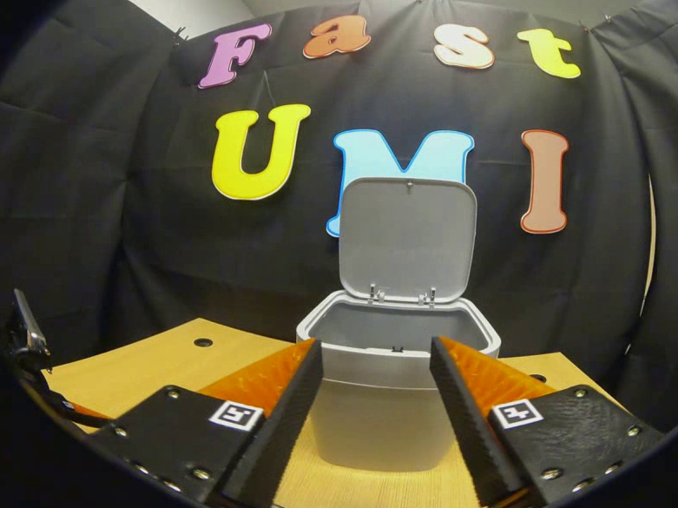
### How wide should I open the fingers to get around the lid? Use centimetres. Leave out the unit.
19

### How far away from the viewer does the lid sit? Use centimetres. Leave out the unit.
38

